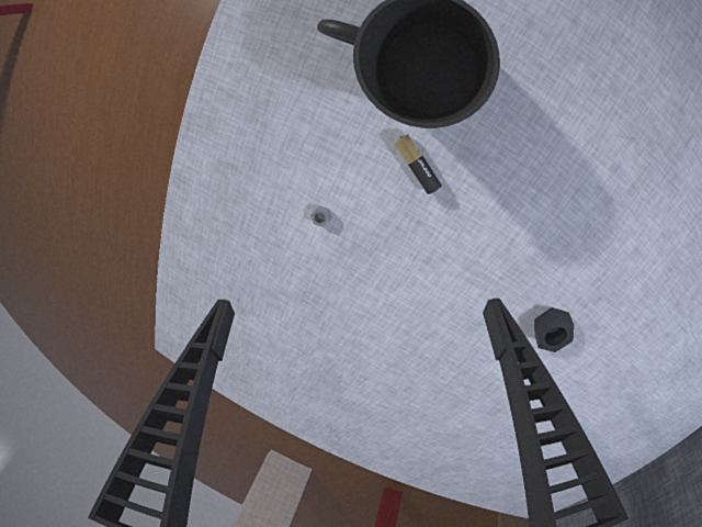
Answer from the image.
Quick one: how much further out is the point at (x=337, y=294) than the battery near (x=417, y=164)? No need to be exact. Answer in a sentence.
That's about 10 cm.
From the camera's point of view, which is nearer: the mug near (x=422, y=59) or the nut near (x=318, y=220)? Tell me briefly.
Going with the mug.
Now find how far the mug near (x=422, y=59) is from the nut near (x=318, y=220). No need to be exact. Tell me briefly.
Around 17 cm.
